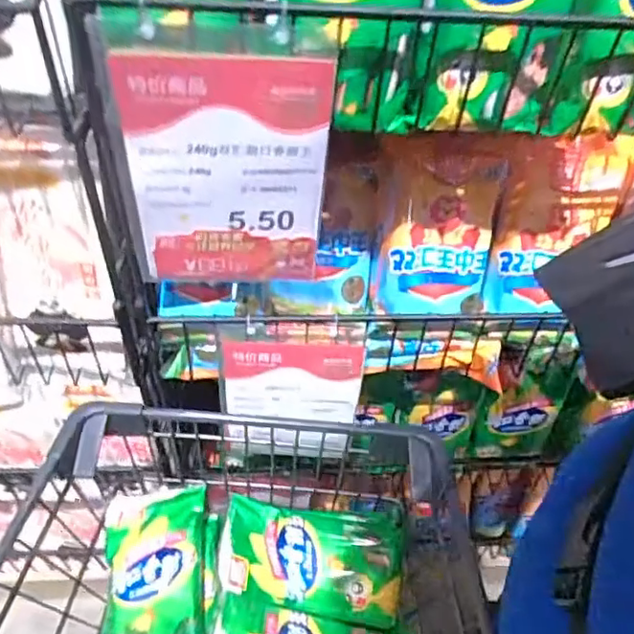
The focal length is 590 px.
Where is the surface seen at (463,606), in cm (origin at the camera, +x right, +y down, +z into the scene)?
(11.8, 23.4, 47.7)

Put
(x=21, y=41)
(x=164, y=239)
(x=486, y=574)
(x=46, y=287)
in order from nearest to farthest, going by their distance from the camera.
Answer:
(x=21, y=41) < (x=164, y=239) < (x=46, y=287) < (x=486, y=574)

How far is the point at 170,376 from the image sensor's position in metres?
0.604

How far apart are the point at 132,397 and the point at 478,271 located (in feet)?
1.323

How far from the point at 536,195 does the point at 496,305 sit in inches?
4.53

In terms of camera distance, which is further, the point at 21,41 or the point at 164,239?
the point at 164,239

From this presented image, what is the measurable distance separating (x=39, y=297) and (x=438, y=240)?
38.9cm

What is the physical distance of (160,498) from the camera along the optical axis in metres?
0.637

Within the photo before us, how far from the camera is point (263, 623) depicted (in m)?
0.585

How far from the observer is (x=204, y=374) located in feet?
2.029

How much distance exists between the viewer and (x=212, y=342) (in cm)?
58.7

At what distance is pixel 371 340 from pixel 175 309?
20.1cm

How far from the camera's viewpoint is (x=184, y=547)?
23.72 inches

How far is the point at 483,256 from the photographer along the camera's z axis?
0.582 m

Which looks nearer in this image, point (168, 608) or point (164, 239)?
point (164, 239)

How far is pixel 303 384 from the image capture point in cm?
62.0

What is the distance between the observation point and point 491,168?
0.560 m

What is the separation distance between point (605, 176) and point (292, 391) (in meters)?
0.379

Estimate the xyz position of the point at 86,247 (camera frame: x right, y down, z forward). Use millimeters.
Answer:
(-206, -62, 525)

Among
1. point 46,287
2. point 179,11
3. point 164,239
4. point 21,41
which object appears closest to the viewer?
point 179,11

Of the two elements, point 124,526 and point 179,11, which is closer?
point 179,11

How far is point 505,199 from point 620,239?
0.337 m

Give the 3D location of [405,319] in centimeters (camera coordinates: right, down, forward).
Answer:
(8.8, 0.2, 58.5)
